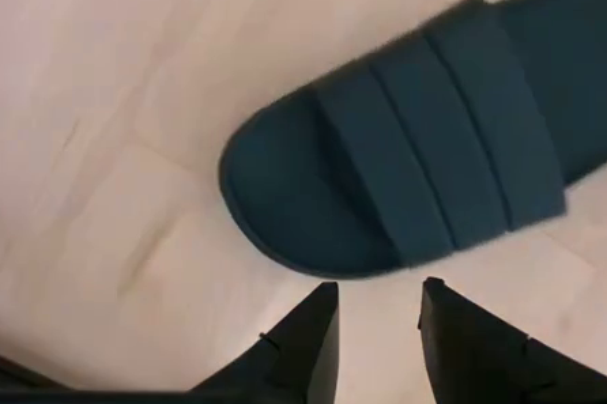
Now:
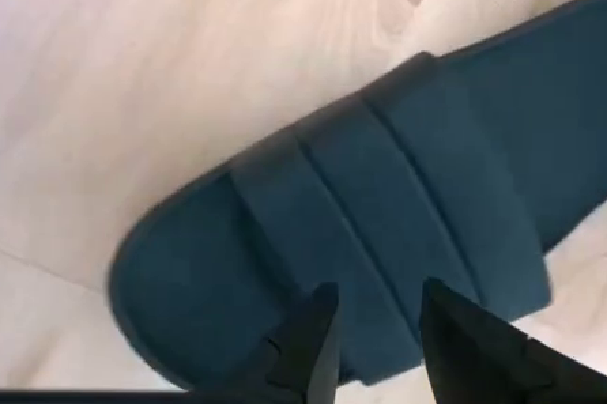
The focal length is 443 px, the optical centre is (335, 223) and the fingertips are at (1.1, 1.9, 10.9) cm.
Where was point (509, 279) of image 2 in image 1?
[531, 193]
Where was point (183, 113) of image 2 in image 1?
[281, 42]
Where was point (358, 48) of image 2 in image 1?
out of view
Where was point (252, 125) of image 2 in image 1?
[333, 53]
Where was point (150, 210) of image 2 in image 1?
[252, 116]
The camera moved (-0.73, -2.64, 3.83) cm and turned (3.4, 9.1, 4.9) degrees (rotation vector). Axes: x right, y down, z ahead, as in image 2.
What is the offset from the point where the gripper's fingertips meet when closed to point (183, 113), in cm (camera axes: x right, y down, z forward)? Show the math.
Match in image 1: (281, 42)
Lens distortion: small
Corrected for the turn = (281, 42) rotated by (-3.4, -9.1, -4.9) degrees = (195, 75)
Disparity in y = 75 - 113 = -38 px
Pixels from centre = 75 - 223 = -148 px
Depth = (focal length × move down - pixels from centre × move ahead) / disparity = (443 × (-2.64) - (-148) × 3.83) / (-38) = (-1169.52 - (-566.84)) / (-38) = -602.68 / (-38) = 15.9 cm
Right of the camera = (x - centre x) × depth / focal length = (183 - 335) × 15.9 / 443 = -5.5 cm
Down from the camera = (y - centre y) × depth / focal length = (113 - 223) × 15.9 / 443 = -3.9 cm
From the fingertips = (right, down, depth) - fingertips = (-5.5, -3.9, 15.9) - (1.1, 1.9, 10.9) = (-6.6, -5.8, 5.0) cm
Is that point where the fingertips would close? no
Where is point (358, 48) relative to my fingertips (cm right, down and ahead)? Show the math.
Match in image 1: out of view, so can't triangulate
Depth by eye ≈ 17.0 cm
Right of the camera = (x - centre x) × depth / focal length = (358 - 335) × 17.0 / 443 = 0.9 cm
Down from the camera = (y - centre y) × depth / focal length = (48 - 223) × 17.0 / 443 = -6.7 cm
From the fingertips = (right, down, depth) - fingertips = (0.9, -6.7, 17.0) - (1.1, 1.9, 10.9) = (-0.2, -8.6, 6.1) cm
Is that point where the fingertips would close? no
